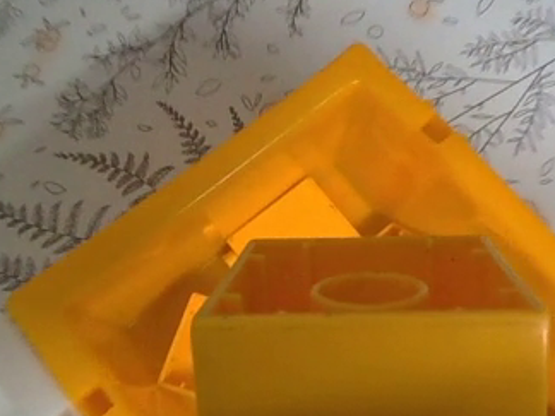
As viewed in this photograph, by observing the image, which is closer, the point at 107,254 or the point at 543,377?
the point at 543,377

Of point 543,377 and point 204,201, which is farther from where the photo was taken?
point 204,201

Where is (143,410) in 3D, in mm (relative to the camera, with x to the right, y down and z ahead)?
(-34, 53, 178)

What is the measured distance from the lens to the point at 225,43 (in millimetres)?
276

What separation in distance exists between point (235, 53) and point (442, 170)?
121mm

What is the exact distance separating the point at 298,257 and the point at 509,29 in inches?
9.04

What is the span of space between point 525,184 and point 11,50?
0.211 m

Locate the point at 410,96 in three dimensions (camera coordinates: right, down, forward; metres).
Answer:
(0.038, -0.032, 0.188)

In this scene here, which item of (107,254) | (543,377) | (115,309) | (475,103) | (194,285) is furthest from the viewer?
(475,103)

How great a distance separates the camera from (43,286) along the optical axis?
0.174 m

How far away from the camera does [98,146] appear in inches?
10.49

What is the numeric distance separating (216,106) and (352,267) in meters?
0.194

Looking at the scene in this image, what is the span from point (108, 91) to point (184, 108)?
30 mm

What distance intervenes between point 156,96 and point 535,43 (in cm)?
16.0

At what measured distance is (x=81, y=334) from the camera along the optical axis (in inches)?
6.84

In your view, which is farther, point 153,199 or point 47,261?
point 47,261

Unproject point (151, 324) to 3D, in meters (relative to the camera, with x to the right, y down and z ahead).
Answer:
(-0.042, 0.039, 0.232)

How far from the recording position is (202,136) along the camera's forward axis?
26.7 centimetres

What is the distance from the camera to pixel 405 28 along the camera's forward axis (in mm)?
277

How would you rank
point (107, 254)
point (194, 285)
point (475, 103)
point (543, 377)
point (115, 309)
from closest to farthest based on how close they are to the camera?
point (543, 377), point (107, 254), point (115, 309), point (194, 285), point (475, 103)

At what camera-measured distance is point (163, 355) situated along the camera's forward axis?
22.8 cm

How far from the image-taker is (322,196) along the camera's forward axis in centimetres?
24.6

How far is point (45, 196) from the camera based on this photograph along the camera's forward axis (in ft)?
0.861
